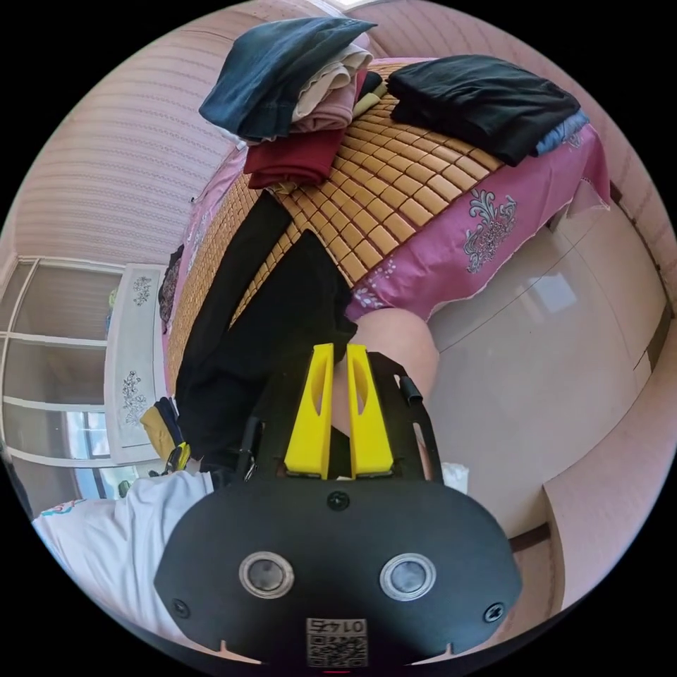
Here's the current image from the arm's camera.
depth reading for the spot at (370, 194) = 234 mm
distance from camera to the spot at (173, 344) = 1048 mm
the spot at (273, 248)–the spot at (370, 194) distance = 225 mm
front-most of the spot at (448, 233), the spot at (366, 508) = the spot at (366, 508)
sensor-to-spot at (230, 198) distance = 624 mm
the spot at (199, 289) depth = 716 mm
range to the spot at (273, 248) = 367 mm
